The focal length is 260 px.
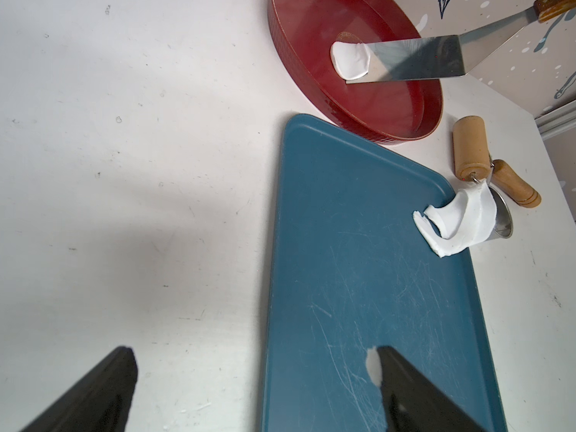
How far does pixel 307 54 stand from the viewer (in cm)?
33.2

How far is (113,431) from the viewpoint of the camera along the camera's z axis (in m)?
0.075

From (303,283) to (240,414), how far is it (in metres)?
0.098

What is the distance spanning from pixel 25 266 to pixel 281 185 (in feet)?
0.621

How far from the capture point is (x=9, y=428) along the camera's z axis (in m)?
0.118

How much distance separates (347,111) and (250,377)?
10.50 inches

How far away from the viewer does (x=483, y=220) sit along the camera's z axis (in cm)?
35.0

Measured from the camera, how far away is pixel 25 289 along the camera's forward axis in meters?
0.135

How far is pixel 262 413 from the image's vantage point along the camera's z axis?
174mm

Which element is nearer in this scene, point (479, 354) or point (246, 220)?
point (246, 220)

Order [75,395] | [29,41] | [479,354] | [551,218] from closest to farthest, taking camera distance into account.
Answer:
[75,395] → [29,41] → [479,354] → [551,218]

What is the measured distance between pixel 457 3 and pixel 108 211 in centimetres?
63.7

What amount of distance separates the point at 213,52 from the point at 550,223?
2.139ft

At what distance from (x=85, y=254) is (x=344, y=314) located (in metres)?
0.206

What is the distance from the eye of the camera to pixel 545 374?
0.380m

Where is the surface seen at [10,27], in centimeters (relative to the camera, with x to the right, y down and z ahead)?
(-20.9, -13.3, 16.7)

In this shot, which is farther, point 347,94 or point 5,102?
point 347,94

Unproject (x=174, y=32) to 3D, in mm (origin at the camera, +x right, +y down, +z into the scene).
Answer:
(-113, -171, 242)

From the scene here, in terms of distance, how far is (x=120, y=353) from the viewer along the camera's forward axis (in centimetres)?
7.8

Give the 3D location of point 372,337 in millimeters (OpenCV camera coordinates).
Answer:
(73, 101, 244)

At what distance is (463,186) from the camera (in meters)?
0.424

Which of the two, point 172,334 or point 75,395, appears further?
point 172,334

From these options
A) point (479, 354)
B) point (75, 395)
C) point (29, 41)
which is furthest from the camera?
point (479, 354)
